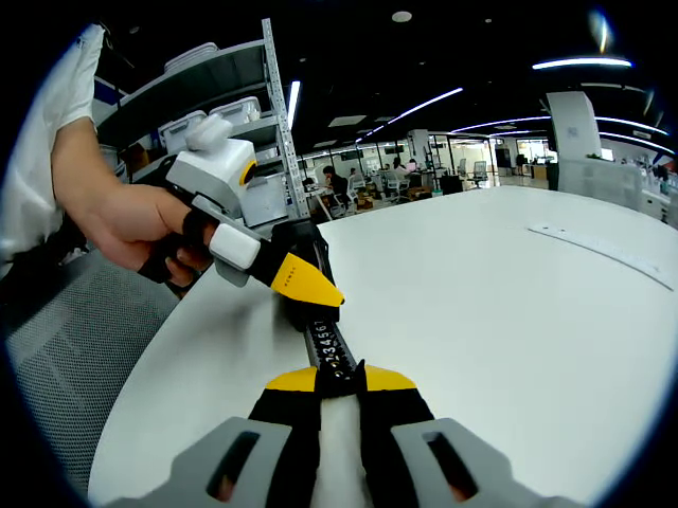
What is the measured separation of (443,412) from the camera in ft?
0.281

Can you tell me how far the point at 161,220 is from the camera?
0.445 ft

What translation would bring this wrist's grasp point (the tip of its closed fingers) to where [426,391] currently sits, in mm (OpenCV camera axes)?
(41, 8, -24)

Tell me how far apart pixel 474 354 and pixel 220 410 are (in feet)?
0.543

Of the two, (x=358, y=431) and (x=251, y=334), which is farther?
(x=251, y=334)

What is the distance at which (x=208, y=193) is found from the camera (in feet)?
0.501

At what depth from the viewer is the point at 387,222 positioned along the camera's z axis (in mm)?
480

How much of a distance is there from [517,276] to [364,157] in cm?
577.6

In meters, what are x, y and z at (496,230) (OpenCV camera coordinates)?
(0.246, -0.051, 0.298)

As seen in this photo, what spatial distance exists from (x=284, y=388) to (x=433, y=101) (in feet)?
17.738

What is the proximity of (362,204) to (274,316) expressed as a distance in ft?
15.094

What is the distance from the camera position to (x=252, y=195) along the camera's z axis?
1.124 m

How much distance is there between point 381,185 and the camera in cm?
517.9

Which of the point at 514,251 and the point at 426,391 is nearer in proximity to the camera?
the point at 426,391

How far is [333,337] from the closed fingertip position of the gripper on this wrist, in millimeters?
23

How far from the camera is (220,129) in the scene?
149 mm

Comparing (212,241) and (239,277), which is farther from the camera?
(239,277)

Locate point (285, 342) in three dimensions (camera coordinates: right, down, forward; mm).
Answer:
(-47, 65, 170)

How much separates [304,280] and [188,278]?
4.57 inches

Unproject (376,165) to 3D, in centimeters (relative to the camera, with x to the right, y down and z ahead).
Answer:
(85.3, -246.6, 532.7)

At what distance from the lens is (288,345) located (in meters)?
0.166

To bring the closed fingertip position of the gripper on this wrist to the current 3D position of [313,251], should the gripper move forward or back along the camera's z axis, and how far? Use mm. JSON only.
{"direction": "forward", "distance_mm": 53}

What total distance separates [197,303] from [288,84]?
3.507 meters

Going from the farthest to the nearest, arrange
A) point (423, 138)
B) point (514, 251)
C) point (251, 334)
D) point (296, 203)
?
point (423, 138)
point (296, 203)
point (514, 251)
point (251, 334)

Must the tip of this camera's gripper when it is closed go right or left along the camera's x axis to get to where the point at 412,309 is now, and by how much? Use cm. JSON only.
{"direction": "right", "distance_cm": 5.3}

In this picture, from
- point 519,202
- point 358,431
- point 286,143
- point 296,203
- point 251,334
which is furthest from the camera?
point 296,203

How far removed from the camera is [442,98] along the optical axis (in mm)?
3577
